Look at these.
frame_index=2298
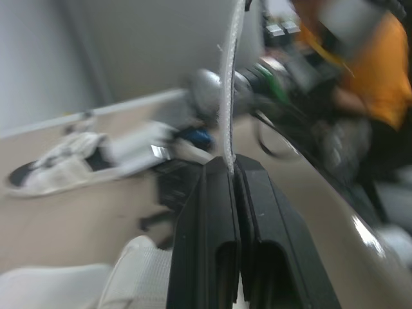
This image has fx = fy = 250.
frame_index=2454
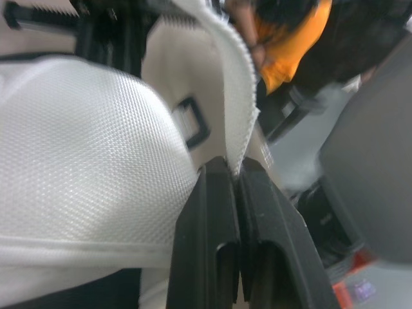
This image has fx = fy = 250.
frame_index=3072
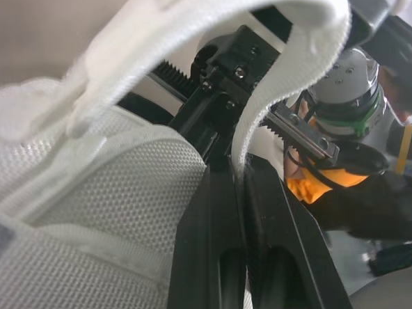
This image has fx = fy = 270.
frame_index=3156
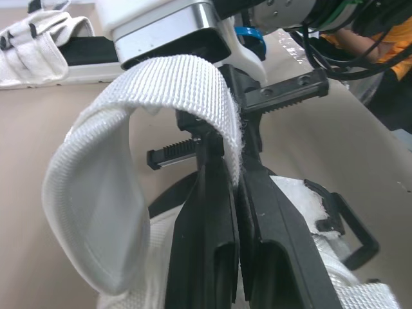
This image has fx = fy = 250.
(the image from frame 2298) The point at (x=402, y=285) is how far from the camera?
The depth is 18.6 centimeters.
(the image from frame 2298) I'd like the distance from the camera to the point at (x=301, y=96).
Roughly 32.7 centimeters from the viewpoint.
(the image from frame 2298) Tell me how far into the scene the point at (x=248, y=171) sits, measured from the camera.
The depth is 7.5 centimeters.
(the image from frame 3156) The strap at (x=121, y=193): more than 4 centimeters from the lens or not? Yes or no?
Yes.
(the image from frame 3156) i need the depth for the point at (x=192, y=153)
Looks like 16.8 centimeters.
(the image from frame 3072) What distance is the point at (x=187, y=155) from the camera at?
Somewhere near 9.3 centimeters.
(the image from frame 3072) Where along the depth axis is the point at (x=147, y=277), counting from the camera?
Estimated at 7.6 centimeters.
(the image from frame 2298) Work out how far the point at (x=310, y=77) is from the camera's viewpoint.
It's 31.3 centimeters away.
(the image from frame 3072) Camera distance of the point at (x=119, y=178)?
That's 7.7 centimeters.
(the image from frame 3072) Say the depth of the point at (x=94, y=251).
Maybe 7.0 centimeters.
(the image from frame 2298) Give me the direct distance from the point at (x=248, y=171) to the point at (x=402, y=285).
Estimated: 19.8 centimeters.
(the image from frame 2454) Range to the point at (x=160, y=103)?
Depth: 11.7 centimeters.
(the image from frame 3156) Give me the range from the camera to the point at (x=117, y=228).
7.8 centimeters from the camera.
